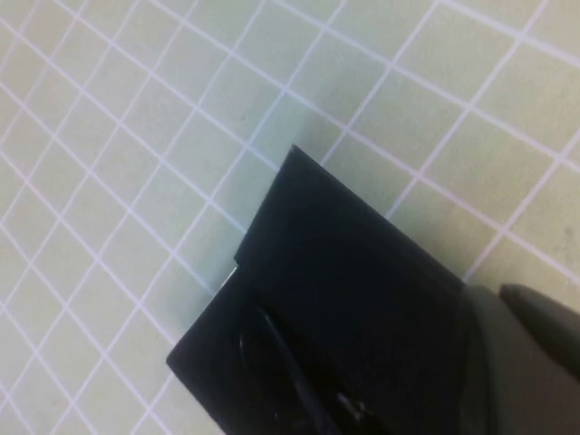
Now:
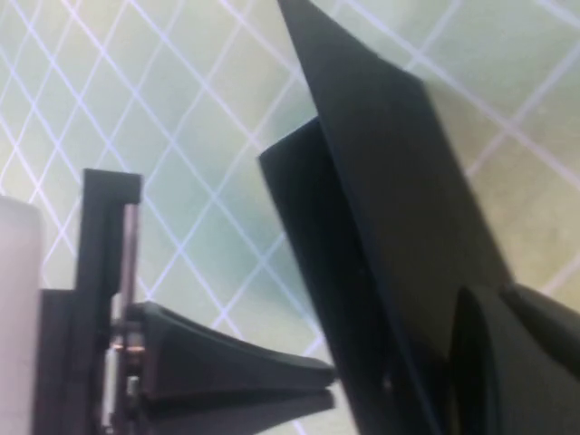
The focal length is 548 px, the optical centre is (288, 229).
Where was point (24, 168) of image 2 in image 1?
out of view
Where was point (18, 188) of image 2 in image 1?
out of view
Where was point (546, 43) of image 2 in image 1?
[388, 186]
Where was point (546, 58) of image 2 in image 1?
[388, 196]
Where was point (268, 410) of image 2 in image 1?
out of view
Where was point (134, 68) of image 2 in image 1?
[55, 202]
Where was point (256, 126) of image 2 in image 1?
[174, 248]
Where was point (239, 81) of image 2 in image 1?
[158, 212]
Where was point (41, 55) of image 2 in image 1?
out of view
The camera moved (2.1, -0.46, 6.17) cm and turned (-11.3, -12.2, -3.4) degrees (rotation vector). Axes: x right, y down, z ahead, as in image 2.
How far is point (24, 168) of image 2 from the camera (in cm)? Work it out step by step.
In image 1: out of view, so can't triangulate
Depth ≈ 44.9 cm
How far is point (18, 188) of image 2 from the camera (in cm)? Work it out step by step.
In image 1: out of view, so can't triangulate
Depth ≈ 45.5 cm
